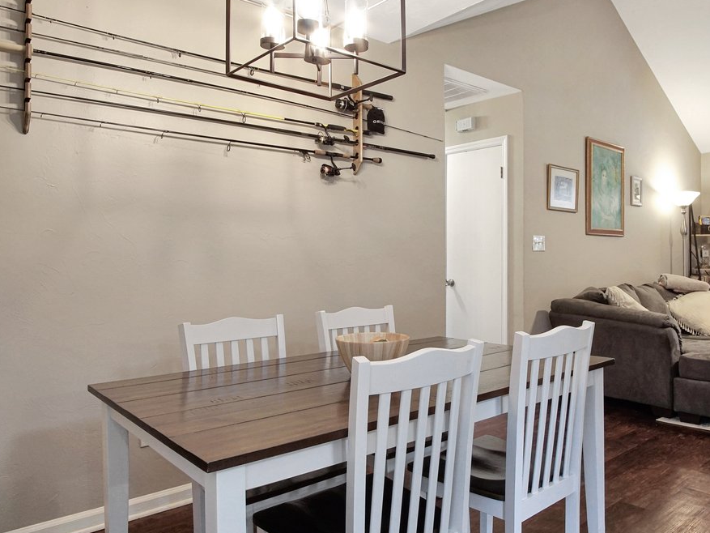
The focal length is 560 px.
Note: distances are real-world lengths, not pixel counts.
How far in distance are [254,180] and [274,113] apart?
0.34 metres

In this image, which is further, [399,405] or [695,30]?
[695,30]

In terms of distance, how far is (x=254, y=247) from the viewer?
2.75 metres

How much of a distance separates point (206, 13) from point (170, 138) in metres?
0.62

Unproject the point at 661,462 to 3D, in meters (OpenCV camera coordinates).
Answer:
(1.61, 1.03, 2.83)

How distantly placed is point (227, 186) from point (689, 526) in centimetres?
245

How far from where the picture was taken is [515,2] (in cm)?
352

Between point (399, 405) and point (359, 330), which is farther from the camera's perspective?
point (359, 330)

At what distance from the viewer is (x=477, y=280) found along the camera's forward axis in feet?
14.4

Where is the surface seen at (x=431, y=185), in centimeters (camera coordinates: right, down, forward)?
(49, -50, 348)

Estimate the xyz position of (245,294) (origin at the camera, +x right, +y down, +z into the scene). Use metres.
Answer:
(-0.51, 0.13, 2.73)

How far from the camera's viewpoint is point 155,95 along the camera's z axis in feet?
8.10

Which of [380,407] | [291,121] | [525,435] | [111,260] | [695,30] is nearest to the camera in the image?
[380,407]

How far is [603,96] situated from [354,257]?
3202 mm

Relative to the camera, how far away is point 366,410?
1.20m

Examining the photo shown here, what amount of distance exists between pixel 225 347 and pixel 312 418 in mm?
1303

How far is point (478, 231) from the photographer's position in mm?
4391

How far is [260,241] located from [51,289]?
2.89 feet

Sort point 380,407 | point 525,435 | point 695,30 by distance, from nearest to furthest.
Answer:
point 380,407
point 525,435
point 695,30

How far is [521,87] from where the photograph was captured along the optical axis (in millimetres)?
4087

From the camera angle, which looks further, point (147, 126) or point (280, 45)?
point (147, 126)

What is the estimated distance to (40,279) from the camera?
2.25m

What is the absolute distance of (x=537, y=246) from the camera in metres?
4.19
